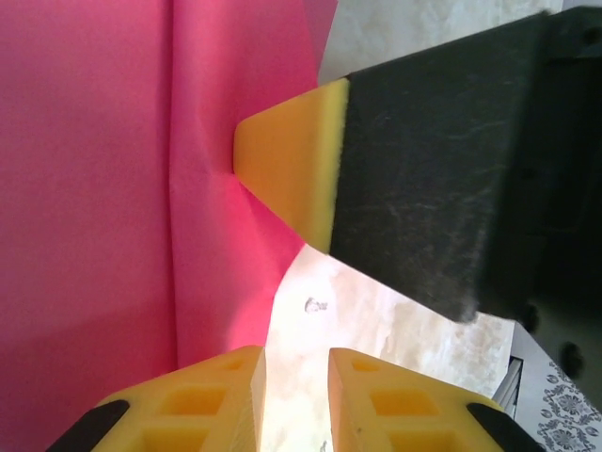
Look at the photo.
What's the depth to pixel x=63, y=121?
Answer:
7.1 cm or so.
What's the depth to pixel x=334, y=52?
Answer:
12.8 cm or so.
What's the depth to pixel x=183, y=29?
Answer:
8.6 cm or so.
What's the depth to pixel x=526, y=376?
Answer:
58.9 cm or so.
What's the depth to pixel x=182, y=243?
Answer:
9.5 cm or so.
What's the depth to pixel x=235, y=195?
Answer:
10.5 cm or so.
